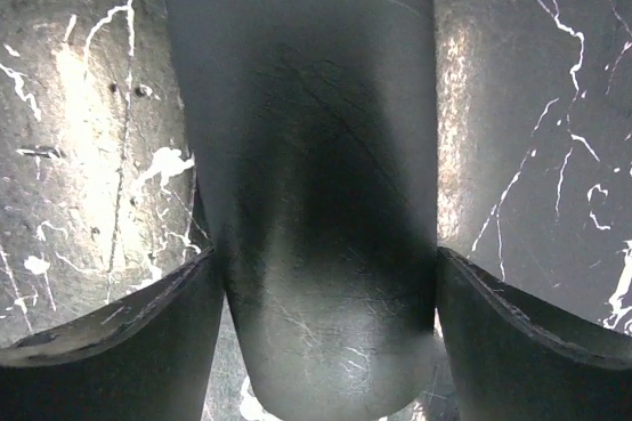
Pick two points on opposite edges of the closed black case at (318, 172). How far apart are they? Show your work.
Physical span ≈ 7.1 cm
Edges: (199, 176), (436, 169)
Apparent span = √((436 − 199)² + (176 − 169)²) = 237 px
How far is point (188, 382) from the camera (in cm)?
10.6
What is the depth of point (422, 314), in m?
0.143
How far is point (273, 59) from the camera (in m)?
0.111
